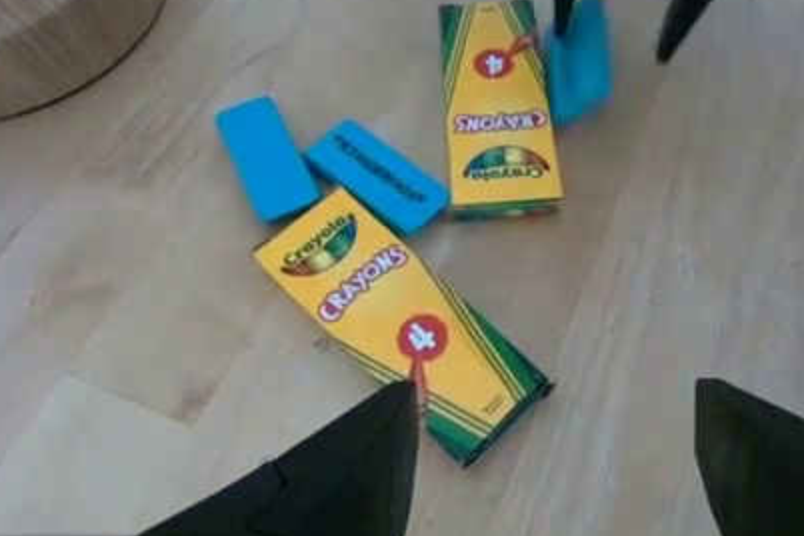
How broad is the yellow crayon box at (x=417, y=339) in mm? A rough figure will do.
35mm.

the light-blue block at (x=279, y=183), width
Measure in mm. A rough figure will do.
22mm.

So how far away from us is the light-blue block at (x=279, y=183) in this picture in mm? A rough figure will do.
220mm.

